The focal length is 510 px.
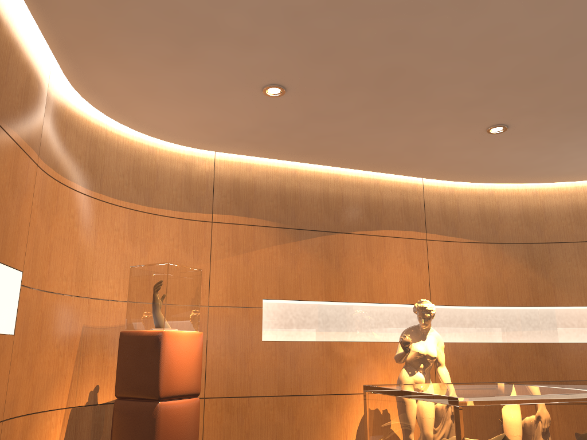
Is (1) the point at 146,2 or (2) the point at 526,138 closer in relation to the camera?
(1) the point at 146,2

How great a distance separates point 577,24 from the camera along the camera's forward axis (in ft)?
10.3

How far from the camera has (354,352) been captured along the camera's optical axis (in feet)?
17.2

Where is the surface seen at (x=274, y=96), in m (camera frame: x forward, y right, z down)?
(4.01, -0.15, -0.97)

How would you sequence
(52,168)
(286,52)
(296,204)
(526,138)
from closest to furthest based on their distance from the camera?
1. (286,52)
2. (52,168)
3. (526,138)
4. (296,204)

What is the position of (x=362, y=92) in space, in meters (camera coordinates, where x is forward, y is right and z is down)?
(3.97, 0.54, -1.00)

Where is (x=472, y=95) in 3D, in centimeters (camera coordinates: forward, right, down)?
(402, 141, -98)

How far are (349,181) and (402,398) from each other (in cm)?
412

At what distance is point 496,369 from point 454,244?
1.45 metres

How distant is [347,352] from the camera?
5220mm

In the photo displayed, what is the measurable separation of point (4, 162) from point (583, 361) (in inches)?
233

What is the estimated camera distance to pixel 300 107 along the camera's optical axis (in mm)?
4226

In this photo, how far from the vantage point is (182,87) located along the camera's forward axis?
3.90m

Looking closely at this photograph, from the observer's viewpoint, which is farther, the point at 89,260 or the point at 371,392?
the point at 89,260

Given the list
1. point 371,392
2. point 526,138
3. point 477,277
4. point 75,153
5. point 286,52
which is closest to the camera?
point 371,392

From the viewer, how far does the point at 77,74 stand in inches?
146

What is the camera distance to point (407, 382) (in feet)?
15.5

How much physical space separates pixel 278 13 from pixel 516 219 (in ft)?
14.1

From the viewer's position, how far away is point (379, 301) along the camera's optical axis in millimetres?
5475

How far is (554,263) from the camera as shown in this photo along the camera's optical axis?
19.5 feet

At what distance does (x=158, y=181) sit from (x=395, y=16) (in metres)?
2.77

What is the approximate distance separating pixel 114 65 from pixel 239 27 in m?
1.03

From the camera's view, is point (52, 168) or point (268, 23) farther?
point (52, 168)
